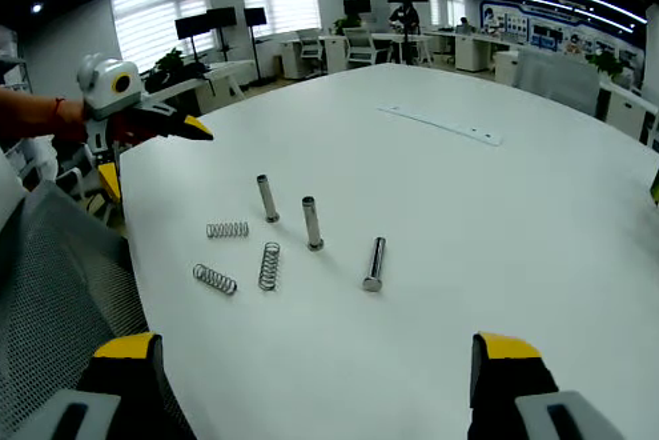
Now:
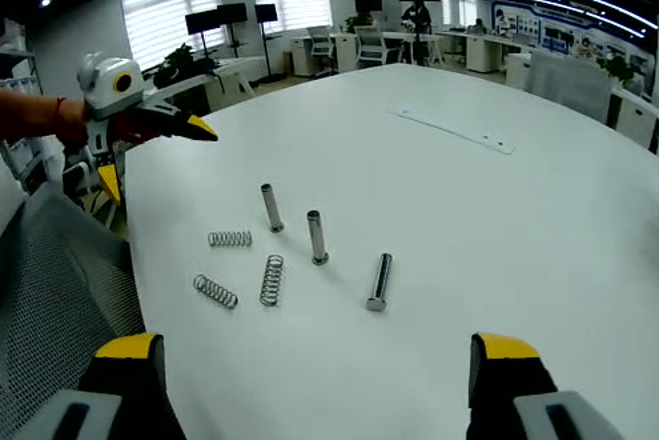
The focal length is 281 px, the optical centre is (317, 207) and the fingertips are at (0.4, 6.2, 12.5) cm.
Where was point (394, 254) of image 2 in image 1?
[387, 238]
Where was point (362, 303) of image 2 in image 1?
[358, 284]
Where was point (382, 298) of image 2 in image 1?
[378, 278]
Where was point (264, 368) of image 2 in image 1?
[264, 351]
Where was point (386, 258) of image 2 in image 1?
[380, 241]
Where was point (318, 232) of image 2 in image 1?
[314, 219]
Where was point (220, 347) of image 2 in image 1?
[220, 332]
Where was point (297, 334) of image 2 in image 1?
[295, 318]
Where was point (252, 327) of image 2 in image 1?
[251, 312]
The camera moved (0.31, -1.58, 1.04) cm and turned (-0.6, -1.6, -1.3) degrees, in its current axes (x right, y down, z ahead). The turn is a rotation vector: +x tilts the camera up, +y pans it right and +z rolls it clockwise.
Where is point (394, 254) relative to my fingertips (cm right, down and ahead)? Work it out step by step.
In image 1: (387, 238)
Lens distortion: small
With the camera's turn undone = (387, 238) rotated by (0.6, 1.6, 1.3) degrees = (395, 237)
Parallax in y = 237 - 254 = -17 px
Pixels from centre = 237 - 207 = 30 px
Depth = (focal length · move down - pixels from centre · move ahead) / parallax = (281 · (-1.58) - 30 · 1.04) / (-17) = (-443.98 - 31.2) / (-17) = -475.18 / (-17) = 28.0 cm
Right of the camera ≈ 7.9 cm
Down from the camera ≈ 4.9 cm
Offset = (right, down, depth) - fingertips = (7.9, 4.9, 28.0) - (0.4, 6.2, 12.5) = (7.5, -1.3, 15.5) cm
Between the fingers? no
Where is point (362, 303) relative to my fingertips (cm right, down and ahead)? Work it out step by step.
In image 1: (358, 284)
Lens distortion: too large to triangulate
Depth by eye ≈ 23.6 cm
Right of the camera ≈ 4.0 cm
Down from the camera ≈ 8.5 cm
Offset = (right, down, depth) - fingertips = (4.0, 8.5, 23.6) - (0.4, 6.2, 12.5) = (3.6, 2.3, 11.1) cm
Between the fingers? no
